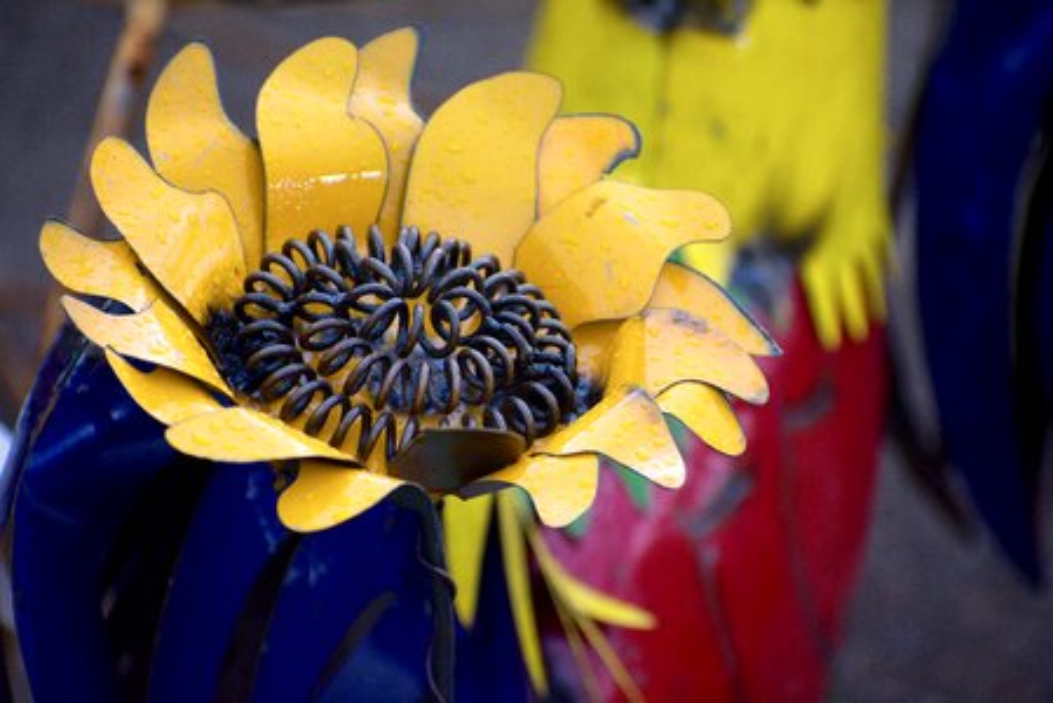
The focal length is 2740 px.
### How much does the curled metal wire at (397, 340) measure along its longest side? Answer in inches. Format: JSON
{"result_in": 4.6}

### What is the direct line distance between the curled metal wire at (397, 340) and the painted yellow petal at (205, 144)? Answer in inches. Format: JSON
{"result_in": 3.7}

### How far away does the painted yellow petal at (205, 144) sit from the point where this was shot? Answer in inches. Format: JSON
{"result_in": 35.7}

